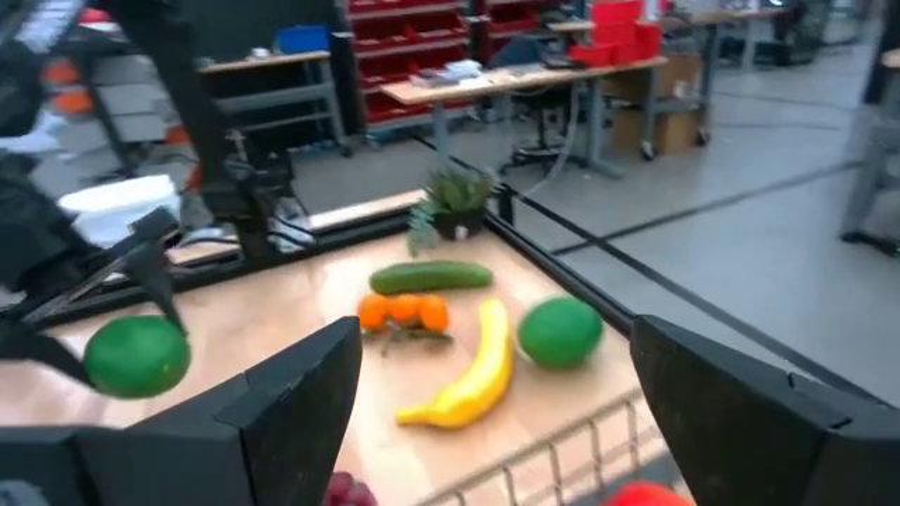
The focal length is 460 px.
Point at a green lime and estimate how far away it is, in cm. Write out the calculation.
Position in the image: (138, 350)
Edges: (137, 316), (137, 398)
Size in the image = 398 - 316 = 82 px
Real size ≈ 6.1 cm
Depth = focal length × real size / size in the image = 460 × 6.1 / 82 = 34.2 cm
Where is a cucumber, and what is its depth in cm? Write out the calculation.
Position in the image: (439, 274)
Edges: (370, 281), (492, 271)
Size in the image = √((492 - 370)² + (281 - 271)²) = 122 px
Real size ≈ 16.3 cm
Depth = focal length × real size / size in the image = 460 × 16.3 / 122 = 61.5 cm
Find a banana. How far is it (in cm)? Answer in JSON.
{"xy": [467, 398], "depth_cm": 40.3}
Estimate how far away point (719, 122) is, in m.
4.029
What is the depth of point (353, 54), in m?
4.022
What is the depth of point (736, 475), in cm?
7.2
